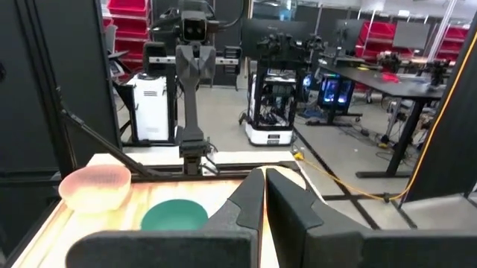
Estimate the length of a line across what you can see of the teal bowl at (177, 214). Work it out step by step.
Physical size ≈ 14.0 cm
Edges: (145, 215), (206, 215)
Size in the image = 206 - 145 = 61 px
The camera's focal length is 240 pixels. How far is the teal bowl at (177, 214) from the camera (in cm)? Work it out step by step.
Depth = focal length × physical size / size in the image = 240 × 14.0 / 61 = 55.1 cm
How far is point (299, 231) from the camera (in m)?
0.064
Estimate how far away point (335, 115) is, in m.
3.915
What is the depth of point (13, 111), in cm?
83.1
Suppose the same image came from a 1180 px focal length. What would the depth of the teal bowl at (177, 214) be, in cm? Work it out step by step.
Depth = focal length × physical size / size in the image = 1180 × 14.0 / 61 = 270.8 cm
